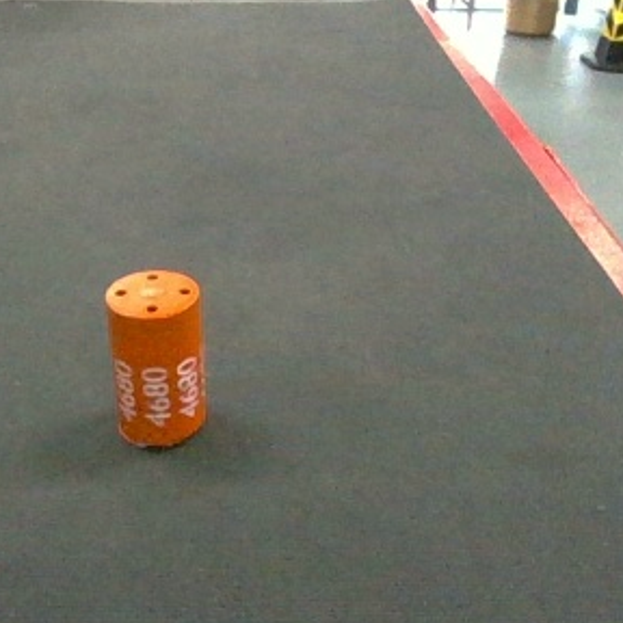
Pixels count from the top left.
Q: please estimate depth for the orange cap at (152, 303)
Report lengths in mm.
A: 398 mm
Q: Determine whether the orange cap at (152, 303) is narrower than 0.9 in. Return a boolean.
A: false
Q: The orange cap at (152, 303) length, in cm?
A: 8.5 cm
